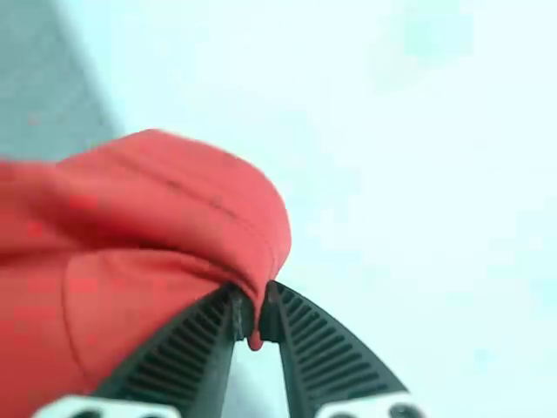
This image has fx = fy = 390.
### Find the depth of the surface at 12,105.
33 centimeters.

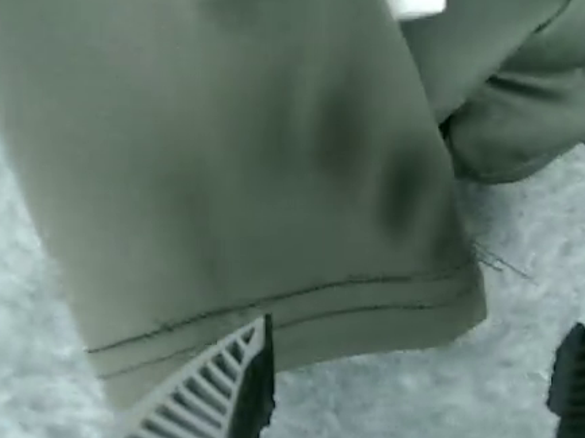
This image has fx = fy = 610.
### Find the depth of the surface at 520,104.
15 centimeters.

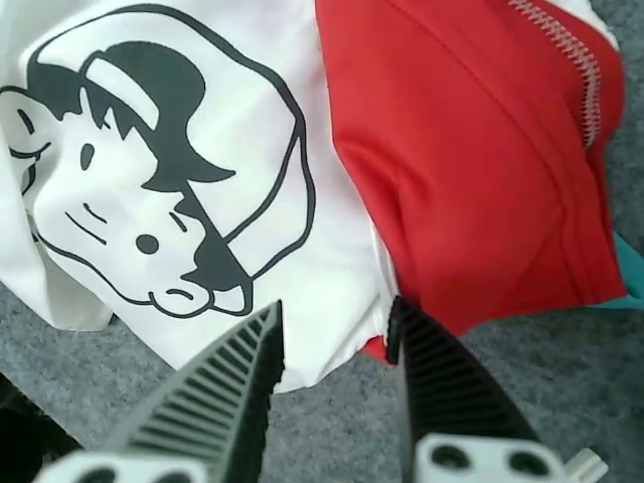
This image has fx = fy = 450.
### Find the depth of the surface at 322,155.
17 centimeters.

